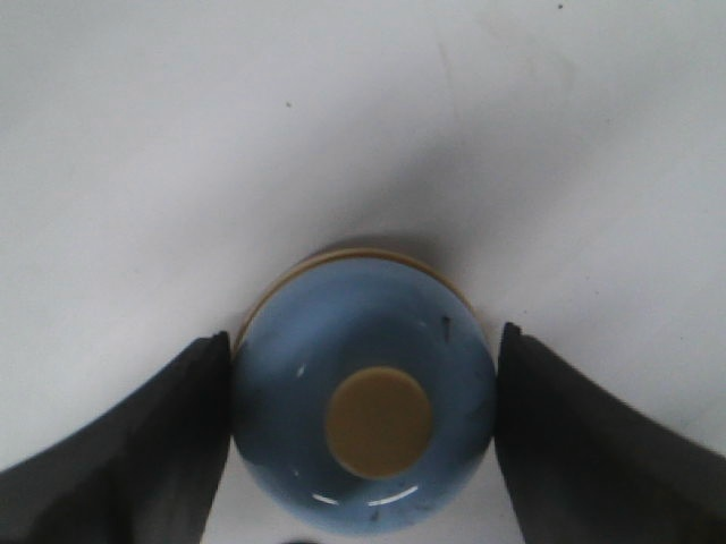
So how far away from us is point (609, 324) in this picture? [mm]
153 mm
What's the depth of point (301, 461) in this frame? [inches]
4.3 in
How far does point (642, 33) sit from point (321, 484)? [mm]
149 mm
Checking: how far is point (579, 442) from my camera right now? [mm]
87 mm
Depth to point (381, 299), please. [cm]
11.9 cm
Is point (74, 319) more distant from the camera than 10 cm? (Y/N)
Y
